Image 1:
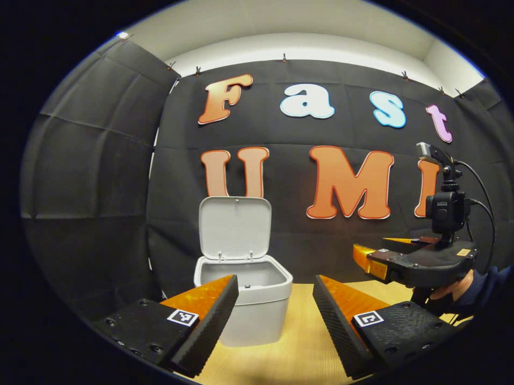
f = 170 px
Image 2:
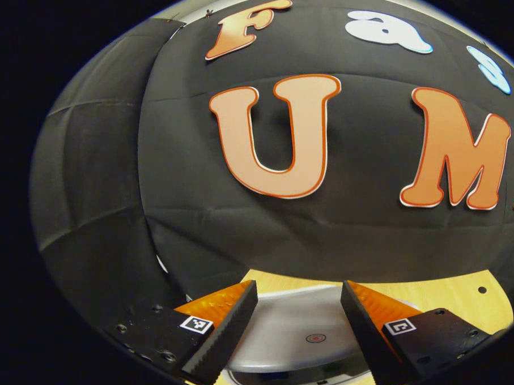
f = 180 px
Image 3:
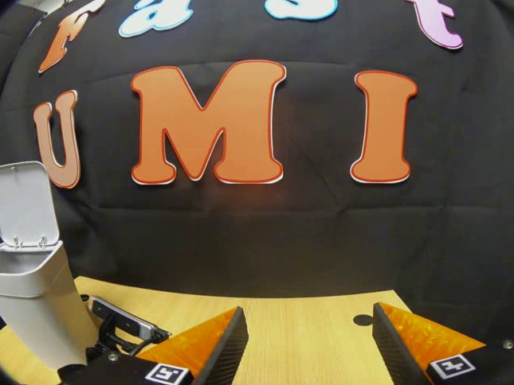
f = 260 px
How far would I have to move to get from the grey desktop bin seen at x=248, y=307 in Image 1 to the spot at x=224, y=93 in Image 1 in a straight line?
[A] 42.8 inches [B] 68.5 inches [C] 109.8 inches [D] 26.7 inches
[A]

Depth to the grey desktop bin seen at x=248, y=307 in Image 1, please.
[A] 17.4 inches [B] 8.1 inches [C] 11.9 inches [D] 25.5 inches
[C]

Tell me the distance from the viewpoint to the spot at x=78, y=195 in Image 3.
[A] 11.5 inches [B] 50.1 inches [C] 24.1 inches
[C]

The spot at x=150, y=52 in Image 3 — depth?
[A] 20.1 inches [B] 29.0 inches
[A]

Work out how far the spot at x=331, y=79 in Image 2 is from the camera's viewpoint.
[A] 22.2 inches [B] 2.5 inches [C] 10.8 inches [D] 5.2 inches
[C]

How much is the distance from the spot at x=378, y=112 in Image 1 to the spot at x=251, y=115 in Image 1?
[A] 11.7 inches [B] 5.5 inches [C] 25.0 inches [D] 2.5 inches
[C]

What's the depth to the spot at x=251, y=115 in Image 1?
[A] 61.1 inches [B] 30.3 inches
[B]

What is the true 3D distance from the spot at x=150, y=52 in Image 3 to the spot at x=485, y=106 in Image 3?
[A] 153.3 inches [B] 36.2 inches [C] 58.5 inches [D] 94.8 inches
[B]

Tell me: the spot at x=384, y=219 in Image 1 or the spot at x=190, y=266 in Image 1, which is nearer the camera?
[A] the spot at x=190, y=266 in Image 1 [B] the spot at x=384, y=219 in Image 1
[B]

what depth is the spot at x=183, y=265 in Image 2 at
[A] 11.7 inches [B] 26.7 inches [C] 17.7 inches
[B]

